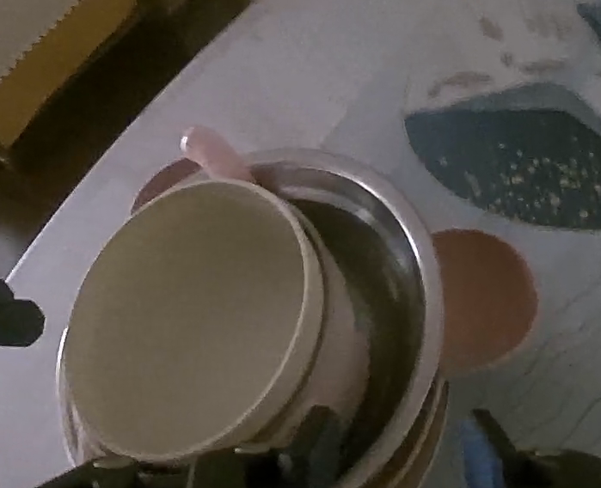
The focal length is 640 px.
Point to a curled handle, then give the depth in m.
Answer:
(213, 149), 0.246 m

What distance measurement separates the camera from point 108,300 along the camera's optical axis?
0.217m

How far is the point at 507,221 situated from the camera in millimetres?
331

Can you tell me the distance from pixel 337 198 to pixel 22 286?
0.279 m

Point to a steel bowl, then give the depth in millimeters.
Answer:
(407,291), 204 millimeters

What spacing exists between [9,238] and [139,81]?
67.3 centimetres

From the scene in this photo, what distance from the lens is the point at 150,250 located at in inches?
8.63

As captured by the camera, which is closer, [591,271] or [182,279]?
[182,279]

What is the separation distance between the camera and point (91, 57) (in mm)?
1949

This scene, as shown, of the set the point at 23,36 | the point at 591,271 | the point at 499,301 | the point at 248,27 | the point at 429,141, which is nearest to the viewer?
the point at 499,301

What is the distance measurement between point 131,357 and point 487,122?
0.270 m

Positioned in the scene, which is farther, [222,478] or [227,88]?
[227,88]

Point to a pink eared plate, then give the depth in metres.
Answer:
[488,300], 0.247 metres

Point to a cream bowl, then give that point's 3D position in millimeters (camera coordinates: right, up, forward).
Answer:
[192,317], at (-36, -24, 210)

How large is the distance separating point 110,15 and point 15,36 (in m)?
0.366

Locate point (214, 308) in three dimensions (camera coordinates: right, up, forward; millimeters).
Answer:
(-28, -21, 209)

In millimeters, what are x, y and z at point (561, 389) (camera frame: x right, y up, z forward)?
(115, -65, 263)

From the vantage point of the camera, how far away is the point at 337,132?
0.415 metres

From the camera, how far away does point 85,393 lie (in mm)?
200

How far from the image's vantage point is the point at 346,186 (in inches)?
8.98

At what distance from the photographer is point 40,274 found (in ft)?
1.366
